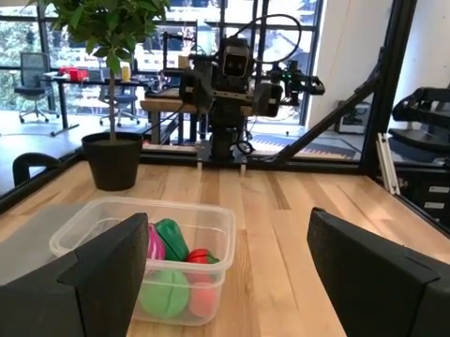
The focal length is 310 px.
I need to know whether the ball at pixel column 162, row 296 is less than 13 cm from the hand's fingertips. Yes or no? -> No
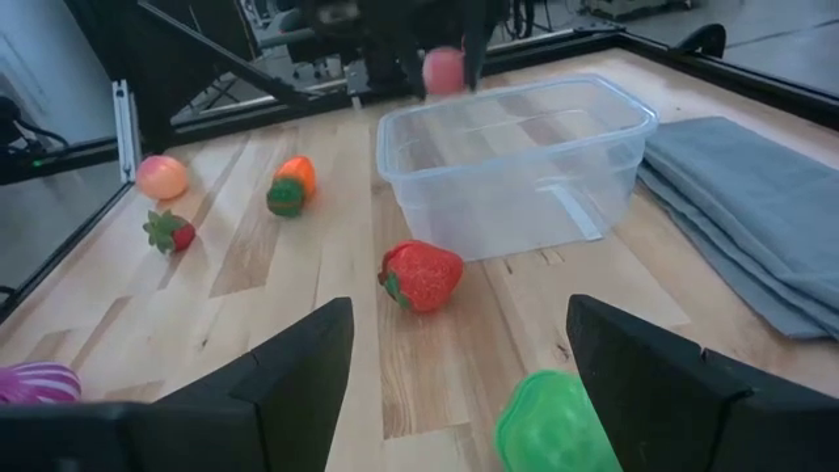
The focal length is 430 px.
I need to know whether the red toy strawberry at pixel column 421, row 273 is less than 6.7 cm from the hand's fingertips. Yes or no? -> No
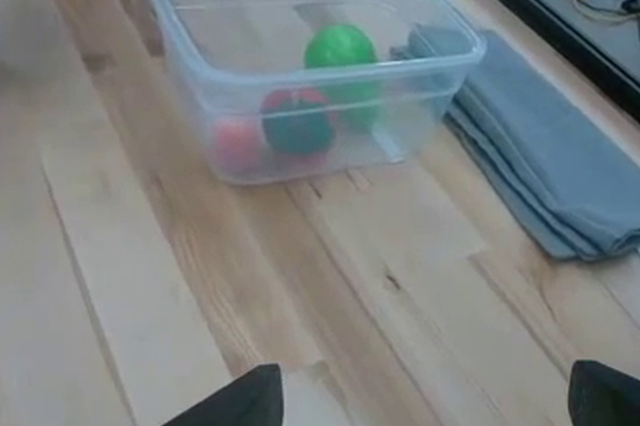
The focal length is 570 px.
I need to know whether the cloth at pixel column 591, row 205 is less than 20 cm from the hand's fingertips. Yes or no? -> No
